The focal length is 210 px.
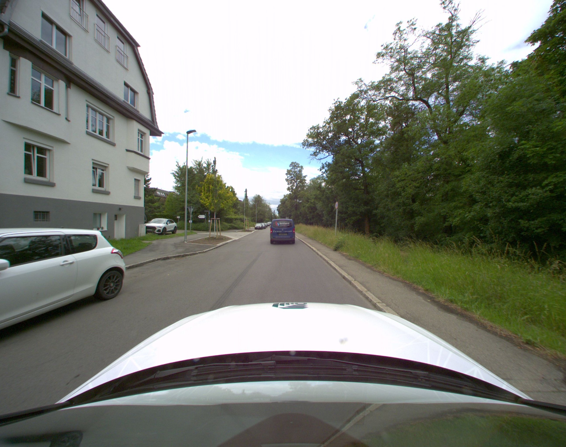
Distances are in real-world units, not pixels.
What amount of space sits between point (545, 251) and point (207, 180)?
118 feet

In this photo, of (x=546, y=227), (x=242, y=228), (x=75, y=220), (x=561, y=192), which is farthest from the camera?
(x=242, y=228)

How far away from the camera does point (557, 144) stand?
7.02m

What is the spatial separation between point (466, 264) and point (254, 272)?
5.76 metres

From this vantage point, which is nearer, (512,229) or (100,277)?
(100,277)

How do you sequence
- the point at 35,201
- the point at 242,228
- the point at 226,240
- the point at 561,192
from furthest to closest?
the point at 242,228
the point at 226,240
the point at 35,201
the point at 561,192

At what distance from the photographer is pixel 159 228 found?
19.4 metres

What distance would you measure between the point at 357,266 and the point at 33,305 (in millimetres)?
7684

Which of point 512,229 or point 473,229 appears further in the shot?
point 473,229

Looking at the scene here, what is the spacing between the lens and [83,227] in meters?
12.2

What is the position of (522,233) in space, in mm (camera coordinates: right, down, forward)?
(8837, 433, 7957)

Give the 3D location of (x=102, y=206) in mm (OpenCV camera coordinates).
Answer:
(-11802, -978, 13537)

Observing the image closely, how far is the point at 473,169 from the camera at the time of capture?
31.5 feet

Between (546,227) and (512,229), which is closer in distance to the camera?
(546,227)

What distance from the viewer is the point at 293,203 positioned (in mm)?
65336

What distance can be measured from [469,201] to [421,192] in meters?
2.90

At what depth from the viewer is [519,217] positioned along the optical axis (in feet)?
27.7

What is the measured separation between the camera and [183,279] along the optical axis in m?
6.63

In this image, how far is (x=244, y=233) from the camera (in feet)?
108

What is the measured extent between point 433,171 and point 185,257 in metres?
16.5

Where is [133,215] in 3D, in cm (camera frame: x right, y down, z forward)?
(-1168, -53, 1618)

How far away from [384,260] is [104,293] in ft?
24.3

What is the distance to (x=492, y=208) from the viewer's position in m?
9.30
